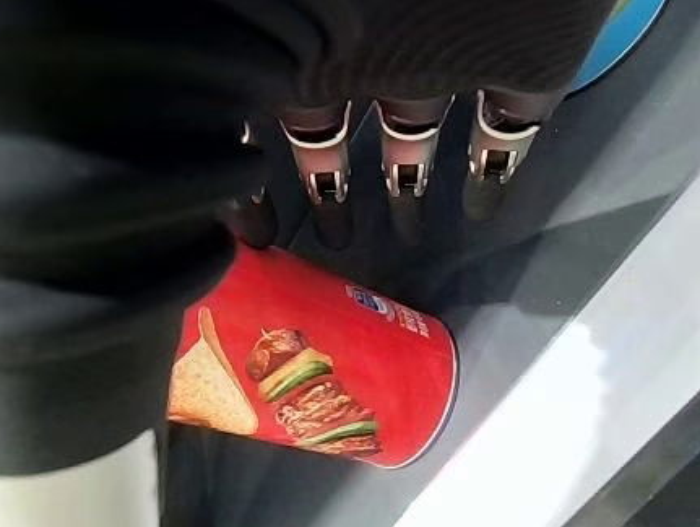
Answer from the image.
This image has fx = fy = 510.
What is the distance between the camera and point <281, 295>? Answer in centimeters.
Somewhere near 13.6 centimeters.
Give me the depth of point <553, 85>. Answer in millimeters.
The depth is 91 millimeters.
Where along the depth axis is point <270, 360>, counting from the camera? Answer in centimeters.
The depth is 13.2 centimeters.
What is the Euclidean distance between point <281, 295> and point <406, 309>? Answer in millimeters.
~40 millimeters
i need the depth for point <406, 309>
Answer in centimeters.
Maybe 15.5 centimeters.
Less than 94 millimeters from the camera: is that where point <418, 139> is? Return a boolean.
False
